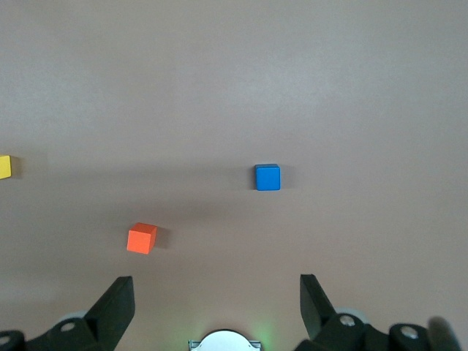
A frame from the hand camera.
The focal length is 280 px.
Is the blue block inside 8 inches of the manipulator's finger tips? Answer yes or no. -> no
